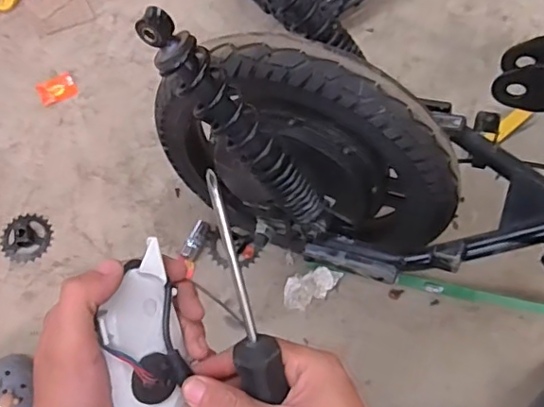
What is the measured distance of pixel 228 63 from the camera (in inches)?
22.30

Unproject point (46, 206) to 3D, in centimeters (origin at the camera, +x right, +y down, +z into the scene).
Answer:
(-39.9, 0.5, 92.6)

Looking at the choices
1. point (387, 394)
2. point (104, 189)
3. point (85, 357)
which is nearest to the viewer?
point (85, 357)

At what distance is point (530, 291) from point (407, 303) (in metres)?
0.20

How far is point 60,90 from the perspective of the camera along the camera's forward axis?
1.04 meters

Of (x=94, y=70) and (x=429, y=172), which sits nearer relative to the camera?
(x=429, y=172)

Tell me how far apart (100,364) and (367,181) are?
1.432 feet

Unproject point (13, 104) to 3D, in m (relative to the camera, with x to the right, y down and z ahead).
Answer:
(-0.500, -0.192, 1.022)

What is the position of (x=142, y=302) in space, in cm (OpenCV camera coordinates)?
(-7.5, 5.8, 30.3)

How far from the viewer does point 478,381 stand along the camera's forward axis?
2.638ft

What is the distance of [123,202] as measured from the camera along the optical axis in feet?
3.05

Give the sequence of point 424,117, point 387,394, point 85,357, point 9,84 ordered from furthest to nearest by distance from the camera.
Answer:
point 9,84 > point 387,394 > point 424,117 > point 85,357

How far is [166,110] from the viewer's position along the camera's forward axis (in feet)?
2.24

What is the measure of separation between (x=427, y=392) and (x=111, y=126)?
28.14 inches

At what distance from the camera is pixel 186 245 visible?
873 millimetres

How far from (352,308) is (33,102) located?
2.342 ft

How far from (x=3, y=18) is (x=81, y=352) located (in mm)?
1101

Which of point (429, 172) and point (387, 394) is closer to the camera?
point (429, 172)

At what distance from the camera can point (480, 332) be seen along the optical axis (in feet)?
2.78

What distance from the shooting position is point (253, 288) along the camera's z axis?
86.5cm

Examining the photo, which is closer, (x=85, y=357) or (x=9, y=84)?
(x=85, y=357)

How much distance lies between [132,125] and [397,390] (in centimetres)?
65.4

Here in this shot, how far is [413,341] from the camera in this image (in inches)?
32.59
